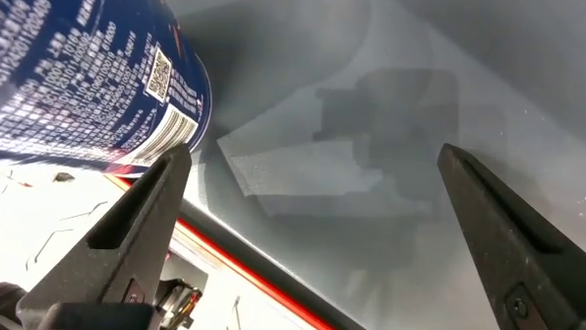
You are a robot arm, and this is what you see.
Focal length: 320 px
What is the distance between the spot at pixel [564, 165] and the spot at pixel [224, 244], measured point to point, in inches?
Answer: 6.7 inches
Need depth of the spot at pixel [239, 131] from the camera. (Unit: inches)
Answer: 5.9 inches
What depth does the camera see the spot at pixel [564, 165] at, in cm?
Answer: 16.1 centimetres
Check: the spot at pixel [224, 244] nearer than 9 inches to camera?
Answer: yes
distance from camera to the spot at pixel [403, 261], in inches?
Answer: 5.9 inches
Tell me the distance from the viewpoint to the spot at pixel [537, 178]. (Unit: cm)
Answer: 15.9 centimetres
